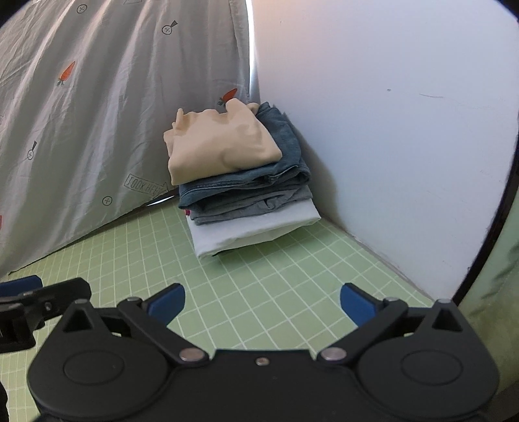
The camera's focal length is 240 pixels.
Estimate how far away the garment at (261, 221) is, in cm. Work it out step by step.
True span ≈ 23.0 cm
Opposite edges: (192, 237), (316, 210)
Apparent span = √((316 - 192)² + (237 - 210)²) = 127 px
Distance from the camera = focal length · true span / apparent span = 240 · 23.0 / 127 = 43.5 cm
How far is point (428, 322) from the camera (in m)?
0.063
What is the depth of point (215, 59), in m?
0.493
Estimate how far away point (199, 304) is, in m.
0.380
